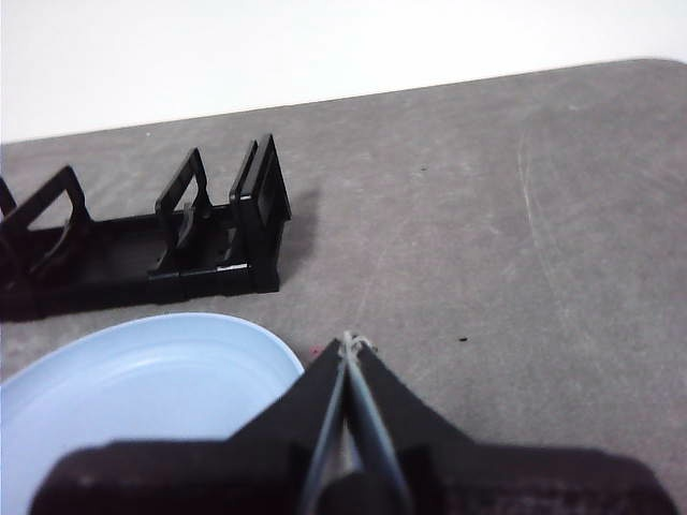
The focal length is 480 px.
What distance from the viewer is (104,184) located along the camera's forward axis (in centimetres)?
57.0

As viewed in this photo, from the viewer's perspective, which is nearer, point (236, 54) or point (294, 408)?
point (294, 408)

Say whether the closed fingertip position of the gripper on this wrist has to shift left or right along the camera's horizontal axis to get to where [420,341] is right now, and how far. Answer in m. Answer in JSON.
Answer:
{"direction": "right", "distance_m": 0.041}

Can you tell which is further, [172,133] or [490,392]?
[172,133]

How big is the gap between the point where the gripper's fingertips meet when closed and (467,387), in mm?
144

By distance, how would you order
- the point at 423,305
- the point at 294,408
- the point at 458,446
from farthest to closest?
the point at 423,305, the point at 294,408, the point at 458,446

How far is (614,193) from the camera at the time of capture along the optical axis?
0.40 meters

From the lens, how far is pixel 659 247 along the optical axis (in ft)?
1.08

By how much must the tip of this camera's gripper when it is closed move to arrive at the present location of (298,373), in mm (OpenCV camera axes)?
(-27, 35, 116)

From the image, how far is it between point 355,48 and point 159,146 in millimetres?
305

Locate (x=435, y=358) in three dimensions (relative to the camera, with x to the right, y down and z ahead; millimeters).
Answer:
(47, 59, 276)

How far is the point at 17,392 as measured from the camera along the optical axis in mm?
281

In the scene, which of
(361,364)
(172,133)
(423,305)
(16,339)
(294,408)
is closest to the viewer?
(294,408)

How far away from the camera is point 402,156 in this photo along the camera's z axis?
52.1 centimetres

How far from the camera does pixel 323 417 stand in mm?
87

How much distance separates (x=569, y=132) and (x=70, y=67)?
2.235 ft

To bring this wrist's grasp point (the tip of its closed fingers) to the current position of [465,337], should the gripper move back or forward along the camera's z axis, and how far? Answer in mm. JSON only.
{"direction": "forward", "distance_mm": 153}

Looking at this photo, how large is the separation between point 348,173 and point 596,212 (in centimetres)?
23.7

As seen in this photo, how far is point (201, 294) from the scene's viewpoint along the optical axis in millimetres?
356

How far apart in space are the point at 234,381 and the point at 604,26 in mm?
691

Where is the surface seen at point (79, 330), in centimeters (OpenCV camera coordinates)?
(-19.3, 5.3, 34.6)

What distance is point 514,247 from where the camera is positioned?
354 mm

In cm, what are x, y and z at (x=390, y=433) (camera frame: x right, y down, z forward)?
(0.6, 3.0, 8.2)

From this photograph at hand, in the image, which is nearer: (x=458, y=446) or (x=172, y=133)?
(x=458, y=446)

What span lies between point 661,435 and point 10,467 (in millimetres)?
325

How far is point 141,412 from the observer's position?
10.82 inches
